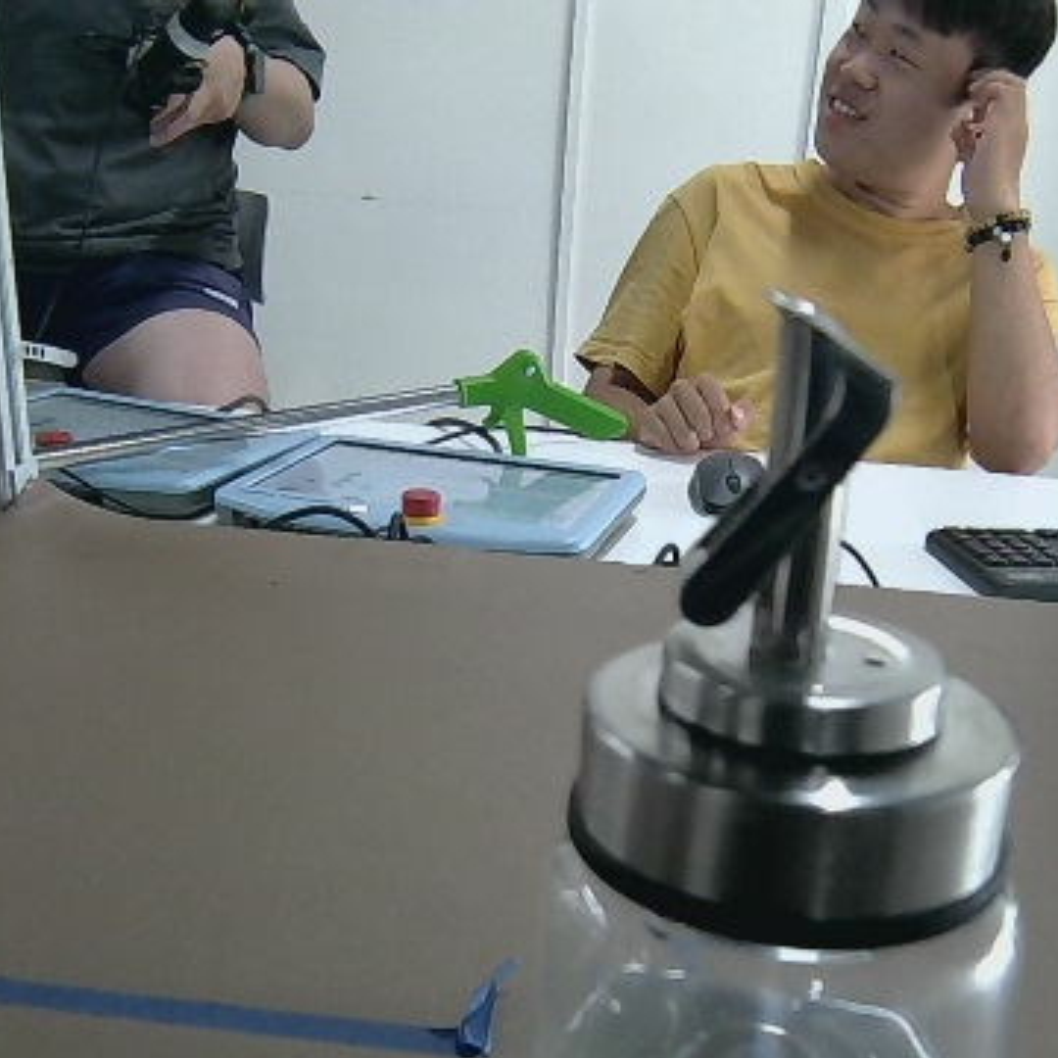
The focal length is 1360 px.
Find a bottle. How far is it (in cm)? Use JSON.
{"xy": [780, 983], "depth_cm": 14.4}
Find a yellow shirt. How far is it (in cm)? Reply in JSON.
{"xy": [739, 233], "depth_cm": 153.6}
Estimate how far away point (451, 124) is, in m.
2.358
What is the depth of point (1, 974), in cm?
36.9
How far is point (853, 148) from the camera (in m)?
1.473
